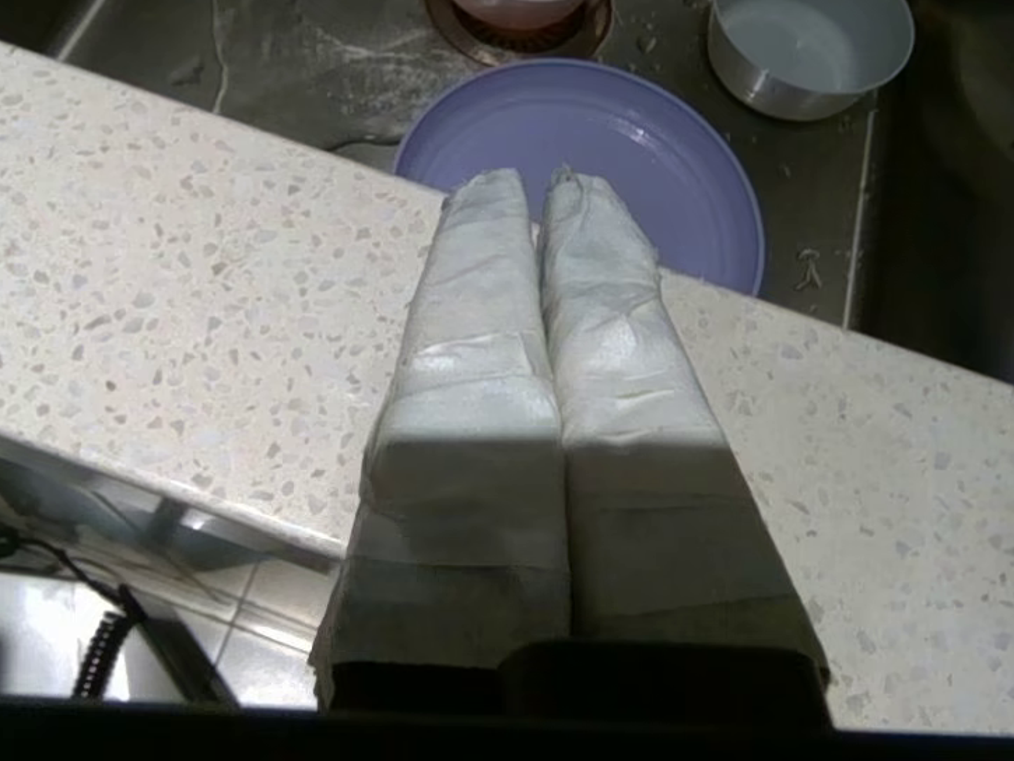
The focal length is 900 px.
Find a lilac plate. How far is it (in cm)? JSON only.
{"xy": [541, 115], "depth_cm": 52.0}
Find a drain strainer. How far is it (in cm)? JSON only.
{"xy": [491, 45], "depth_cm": 56.9}
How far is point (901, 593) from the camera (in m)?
0.205
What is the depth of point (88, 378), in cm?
20.8
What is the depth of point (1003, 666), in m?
0.200
